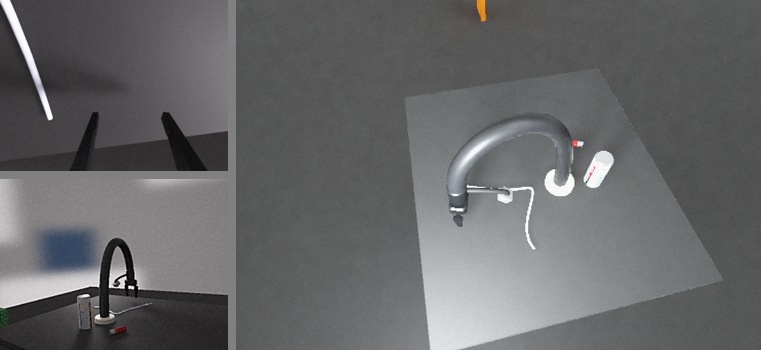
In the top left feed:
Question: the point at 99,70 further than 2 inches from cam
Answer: Yes.

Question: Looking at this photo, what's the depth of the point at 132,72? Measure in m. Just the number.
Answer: 0.144

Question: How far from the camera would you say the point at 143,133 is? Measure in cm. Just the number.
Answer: 22.3

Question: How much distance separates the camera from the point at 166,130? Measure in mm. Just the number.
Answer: 125

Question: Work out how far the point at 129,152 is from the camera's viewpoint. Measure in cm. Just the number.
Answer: 222.6

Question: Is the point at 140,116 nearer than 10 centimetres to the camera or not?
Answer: No.

